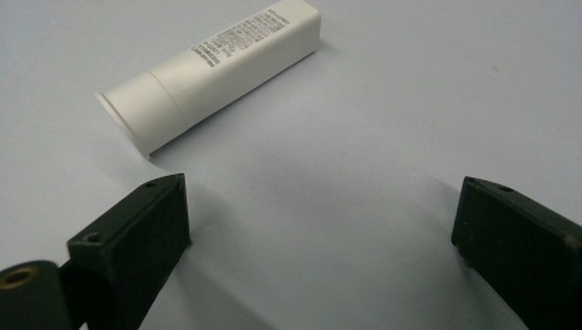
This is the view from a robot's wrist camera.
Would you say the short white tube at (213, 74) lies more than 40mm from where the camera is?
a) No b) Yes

b) Yes

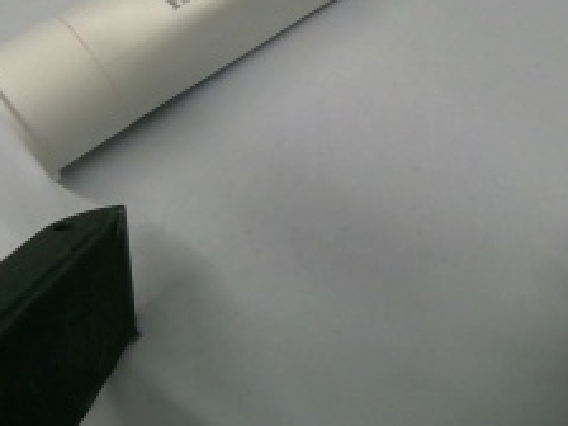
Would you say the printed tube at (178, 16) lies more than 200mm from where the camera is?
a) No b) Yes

a) No

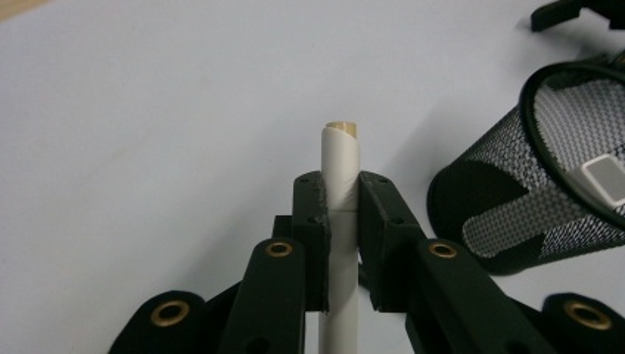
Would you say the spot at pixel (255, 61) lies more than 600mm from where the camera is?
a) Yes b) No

b) No

